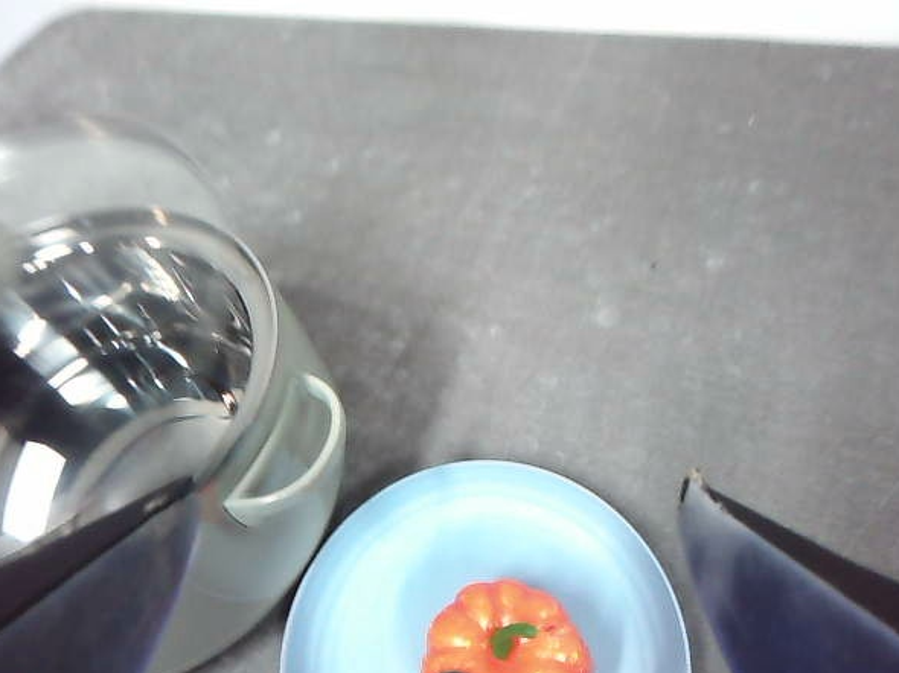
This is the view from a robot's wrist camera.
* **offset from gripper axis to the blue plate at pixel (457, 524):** right by 10 mm, down by 154 mm
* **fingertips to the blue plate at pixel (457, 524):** 264 mm
